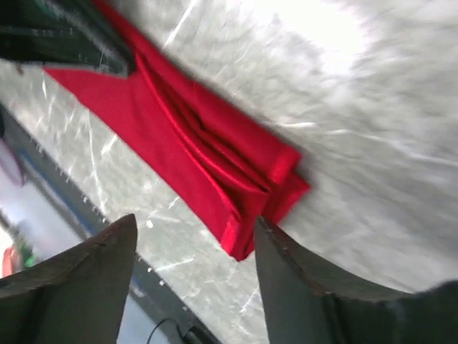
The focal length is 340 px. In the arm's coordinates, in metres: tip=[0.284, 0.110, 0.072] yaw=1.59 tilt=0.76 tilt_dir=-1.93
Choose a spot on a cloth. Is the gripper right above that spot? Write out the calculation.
Cloth: pixel (228, 167)
Spot straight below the gripper: (243, 187)
Offset right in the picture ≈ -0.012 m
Offset up in the picture ≈ 0.006 m
Picture right, in the arm's axes = (cos(yaw), sin(yaw)) = (cos(1.59), sin(1.59)) = (-0.019, 1.000)
Picture up, in the arm's axes = (-sin(yaw), cos(yaw)) = (-1.000, -0.019)
Move = offset right × picture right + offset up × picture up = -0.012 × (-0.019, 1.000) + 0.006 × (-1.000, -0.019) = (-0.006, -0.012) m
Goal = tip + move = (0.284, 0.110) + (-0.006, -0.012) = (0.278, 0.098) m
Distance to move = √((-0.006)² + (-0.012)²) = 0.013 m
Lined up (within 0.02 m)? 0.013 < 0.02, so yes
